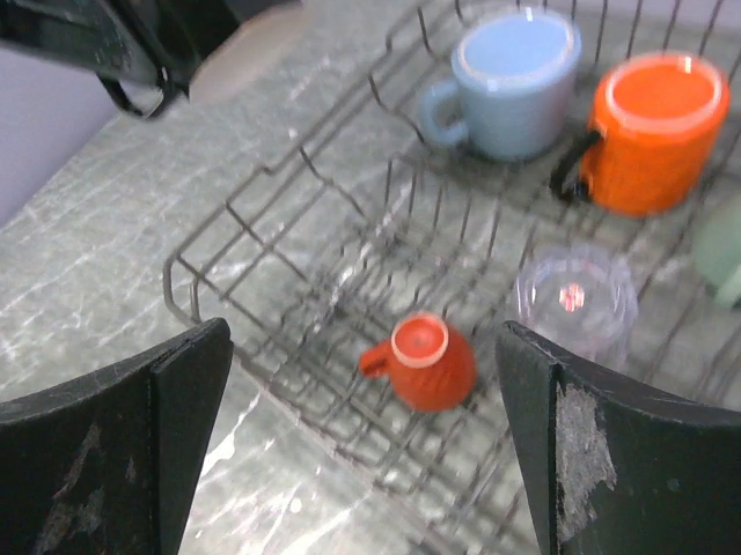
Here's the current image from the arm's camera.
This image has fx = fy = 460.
[request] Question for the scene: gripper goes 40 cm ahead in its facing direction — is the orange mug at (x=660, y=110) still beyond it?
[reply] nope
[request] Which way, and how far, should the hand shift sideways to be centered on the orange mug at (x=660, y=110), in centimeters?
[reply] 19.2 cm to the right
[request] Approach-axis distance from fingertips to the light blue mug at (x=515, y=64), please. In centimeters, please.
[reply] roughly 27.5 cm
[request] Which side of the fingers is the light blue mug at (x=515, y=64) on, and how far over, in centimeters?
[reply] 11.0 cm to the right
